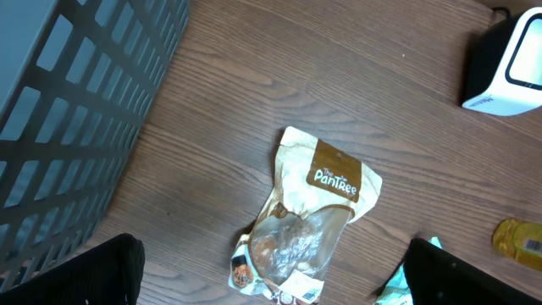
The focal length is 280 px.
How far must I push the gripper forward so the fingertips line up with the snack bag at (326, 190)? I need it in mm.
209mm
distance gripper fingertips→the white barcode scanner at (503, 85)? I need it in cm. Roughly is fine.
42cm
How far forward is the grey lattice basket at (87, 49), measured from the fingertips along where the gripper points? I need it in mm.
101mm
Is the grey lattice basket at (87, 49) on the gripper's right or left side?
left
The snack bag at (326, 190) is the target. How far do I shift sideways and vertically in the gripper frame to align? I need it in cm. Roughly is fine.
7cm to the right; 11cm down
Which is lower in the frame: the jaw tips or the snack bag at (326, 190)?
the jaw tips
